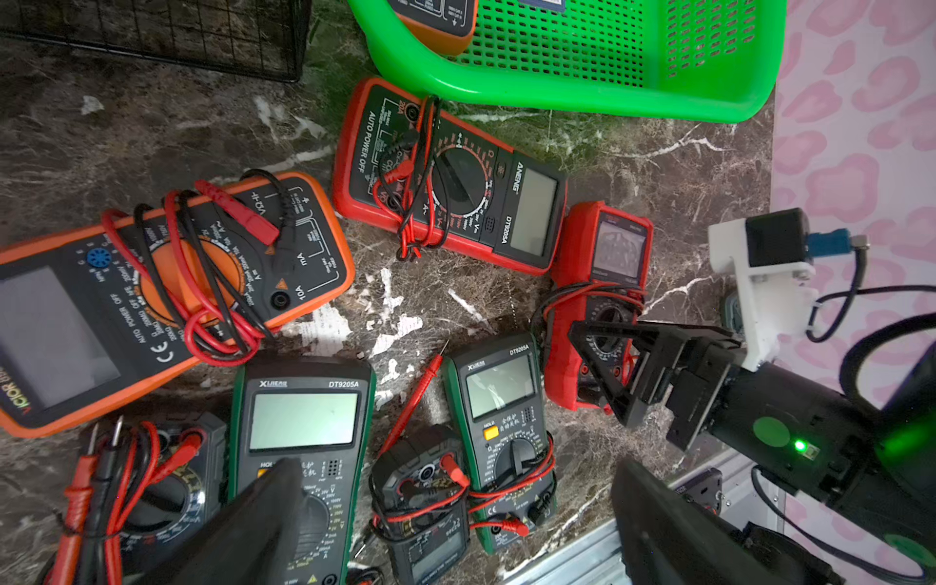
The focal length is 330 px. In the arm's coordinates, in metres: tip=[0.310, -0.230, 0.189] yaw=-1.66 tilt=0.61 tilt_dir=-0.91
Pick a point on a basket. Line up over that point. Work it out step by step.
Basket: pixel (622, 57)
Going straight down, the gripper lands at: (351, 347)
Error right in the picture ≈ 0.264 m
Error up in the picture ≈ 0.255 m
Picture right, in the arm's axes = (cos(yaw), sin(yaw)) = (cos(-1.66), sin(-1.66)) = (-0.089, -0.996)
Picture up, in the arm's axes = (-sin(yaw), cos(yaw)) = (0.996, -0.089)
Move = error right · picture right + error up · picture up = 0.264 · (-0.089, -0.996) + 0.255 · (0.996, -0.089) = (0.230, -0.286) m
Target = tip + move = (0.310, -0.230) + (0.230, -0.286) = (0.540, -0.516) m
Length of the move = √(0.230² + (-0.286)²) = 0.367 m
Lined up before the move (within 0.02 m)? 0.367 ≥ 0.02, so no
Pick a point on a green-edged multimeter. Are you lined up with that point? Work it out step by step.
Green-edged multimeter: pixel (303, 400)
Going straight down, the gripper lands at: (351, 347)
Error right in the picture ≈ -0.035 m
Error up in the picture ≈ -0.025 m
Picture right, in the arm's axes = (cos(yaw), sin(yaw)) = (cos(-1.66), sin(-1.66)) = (-0.089, -0.996)
Picture up, in the arm's axes = (-sin(yaw), cos(yaw)) = (0.996, -0.089)
Move = error right · picture right + error up · picture up = -0.035 · (-0.089, -0.996) + (-0.025) · (0.996, -0.089) = (-0.022, 0.037) m
Target = tip + move = (0.310, -0.230) + (-0.022, 0.037) = (0.288, -0.193) m
Length of the move = √((-0.022)² + 0.037²) = 0.043 m
Lined up (within 0.02 m)? 0.043 ≥ 0.02, so no
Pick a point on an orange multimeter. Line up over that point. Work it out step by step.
Orange multimeter: pixel (92, 340)
Going straight down, the gripper lands at: (351, 347)
Error right in the picture ≈ -0.126 m
Error up in the picture ≈ 0.024 m
Picture right, in the arm's axes = (cos(yaw), sin(yaw)) = (cos(-1.66), sin(-1.66)) = (-0.089, -0.996)
Picture up, in the arm's axes = (-sin(yaw), cos(yaw)) = (0.996, -0.089)
Move = error right · picture right + error up · picture up = -0.126 · (-0.089, -0.996) + 0.024 · (0.996, -0.089) = (0.035, 0.123) m
Target = tip + move = (0.310, -0.230) + (0.035, 0.123) = (0.345, -0.107) m
Length of the move = √(0.035² + 0.123²) = 0.128 m
Lined up before the move (within 0.02 m)? 0.128 ≥ 0.02, so no
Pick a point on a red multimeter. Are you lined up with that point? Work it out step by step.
Red multimeter: pixel (602, 261)
Going straight down, the gripper lands at: (351, 347)
Error right in the picture ≈ 0.203 m
Error up in the picture ≈ 0.062 m
Picture right, in the arm's axes = (cos(yaw), sin(yaw)) = (cos(-1.66), sin(-1.66)) = (-0.089, -0.996)
Picture up, in the arm's axes = (-sin(yaw), cos(yaw)) = (0.996, -0.089)
Move = error right · picture right + error up · picture up = 0.203 · (-0.089, -0.996) + 0.062 · (0.996, -0.089) = (0.044, -0.208) m
Target = tip + move = (0.310, -0.230) + (0.044, -0.208) = (0.354, -0.438) m
Length of the move = √(0.044² + (-0.208)²) = 0.213 m
Lined up (within 0.02 m)? 0.213 ≥ 0.02, so no
